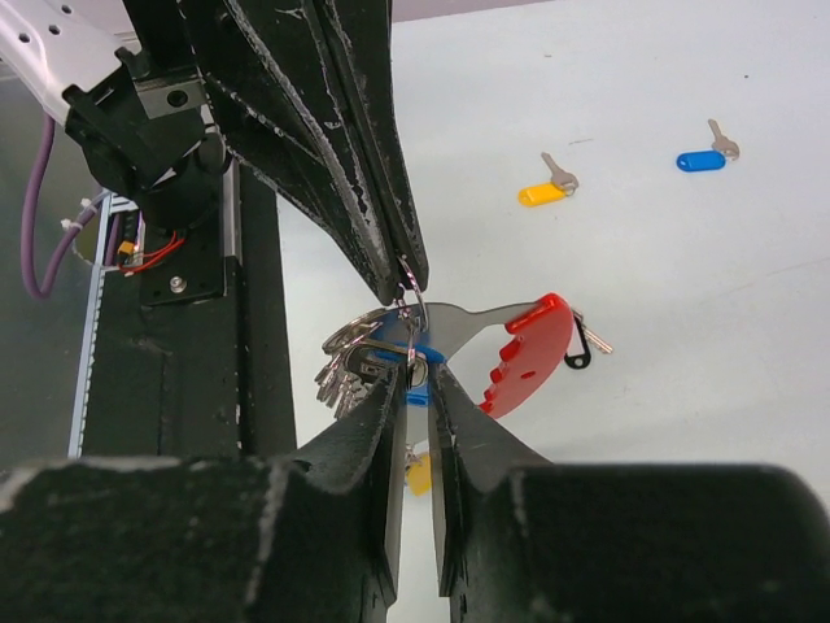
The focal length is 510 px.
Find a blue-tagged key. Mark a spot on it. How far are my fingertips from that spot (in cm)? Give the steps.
Where the fingertips would meet: pixel (416, 372), depth ≈ 14.9 cm
Blue-tagged key: pixel (693, 161), depth ≈ 49.5 cm
Forward = object depth − fingertip depth = 49.5 − 14.9 = 34.6 cm
Right of the fingertips ≈ 26.9 cm
Down from the fingertips ≈ -16.7 cm
Total distance = √(forward² + right² + down²) = √(34.6² + 26.9² + (-16.7)²) = 46.9 cm
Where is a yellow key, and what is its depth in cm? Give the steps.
Position in the image: (419, 476)
Opposite edges: (417, 457), (419, 496)
Span in the image = √((419 − 417)² + (496 − 457)²) = 39 px
True span ≈ 2.7 cm
Depth = focal length × true span / span in the image = 510 × 2.7 / 39 = 35.3 cm
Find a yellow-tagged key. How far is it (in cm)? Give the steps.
Position in the image: (537, 195)
Opposite edges: (519, 199), (562, 189)
Span in the image = √((562 − 519)² + (199 − 189)²) = 44 px
True span ≈ 4.3 cm
Depth = focal length × true span / span in the image = 510 × 4.3 / 44 = 49.8 cm
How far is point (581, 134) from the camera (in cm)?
52.1
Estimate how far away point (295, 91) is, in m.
0.117
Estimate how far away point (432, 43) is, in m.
0.598
